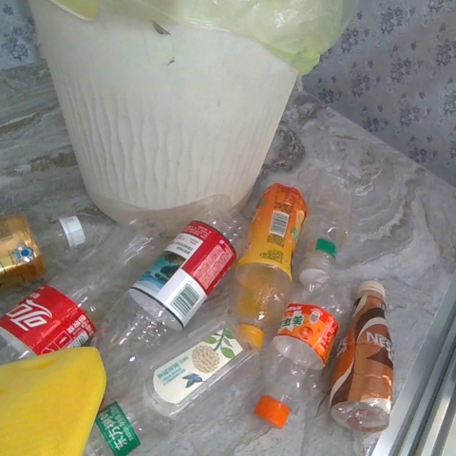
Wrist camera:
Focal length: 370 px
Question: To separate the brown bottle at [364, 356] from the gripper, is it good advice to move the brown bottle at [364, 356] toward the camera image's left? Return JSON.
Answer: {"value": "no"}

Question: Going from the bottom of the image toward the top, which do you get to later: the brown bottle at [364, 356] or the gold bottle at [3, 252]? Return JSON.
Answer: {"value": "the gold bottle"}

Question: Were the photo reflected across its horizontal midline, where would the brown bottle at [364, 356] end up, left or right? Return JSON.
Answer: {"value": "right"}

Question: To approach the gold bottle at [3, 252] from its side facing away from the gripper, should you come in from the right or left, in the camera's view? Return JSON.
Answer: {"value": "left"}

